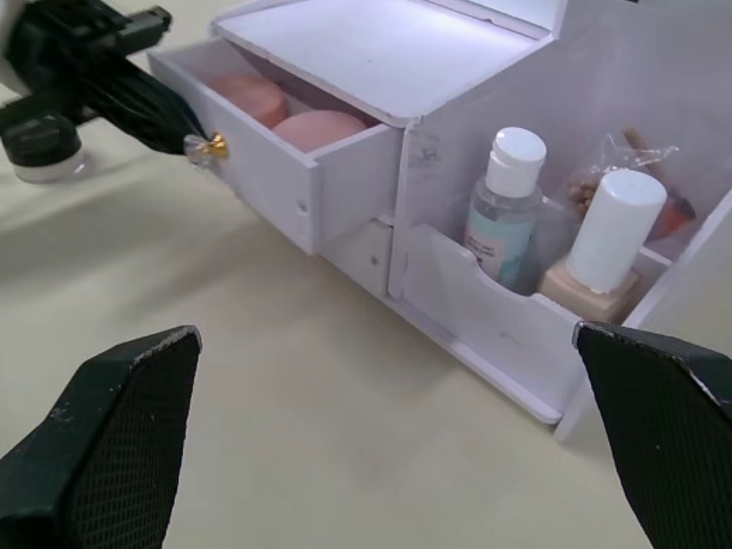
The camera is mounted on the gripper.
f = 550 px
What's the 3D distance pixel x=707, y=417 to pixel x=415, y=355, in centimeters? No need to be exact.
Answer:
24 centimeters
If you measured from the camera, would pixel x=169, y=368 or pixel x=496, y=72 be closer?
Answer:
pixel x=169, y=368
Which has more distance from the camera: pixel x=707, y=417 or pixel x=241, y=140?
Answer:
pixel x=241, y=140
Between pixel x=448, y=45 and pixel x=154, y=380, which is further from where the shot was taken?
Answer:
pixel x=448, y=45
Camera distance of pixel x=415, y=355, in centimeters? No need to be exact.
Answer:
31 centimeters
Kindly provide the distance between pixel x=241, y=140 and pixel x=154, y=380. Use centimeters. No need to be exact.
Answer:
20 centimeters
